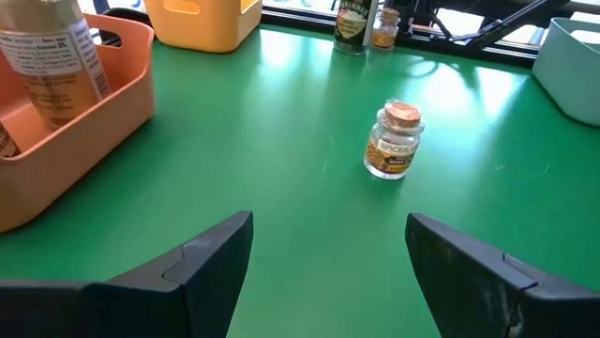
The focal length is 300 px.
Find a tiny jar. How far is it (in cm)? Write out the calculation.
Pixel: (395, 139)
Endpoints: (380, 178), (406, 104)
Span in the image = √((406 − 380)² + (178 − 104)²) = 78 px
Physical span ≈ 6.3 cm
Depth = focal length × physical span / span in the image = 300 × 6.3 / 78 = 24.2 cm
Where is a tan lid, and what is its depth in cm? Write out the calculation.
Pixel: (403, 113)
Endpoints: (385, 108), (419, 120)
Span in the image = √((419 − 385)² + (120 − 108)²) = 36 px
Physical span ≈ 2.7 cm
Depth = focal length × physical span / span in the image = 300 × 2.7 / 36 = 22.5 cm
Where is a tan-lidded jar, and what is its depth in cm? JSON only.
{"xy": [47, 43], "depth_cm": 21.1}
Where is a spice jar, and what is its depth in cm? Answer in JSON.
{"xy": [388, 15], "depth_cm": 47.8}
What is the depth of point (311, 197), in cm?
23.8
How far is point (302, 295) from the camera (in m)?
0.178
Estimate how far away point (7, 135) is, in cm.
19.9
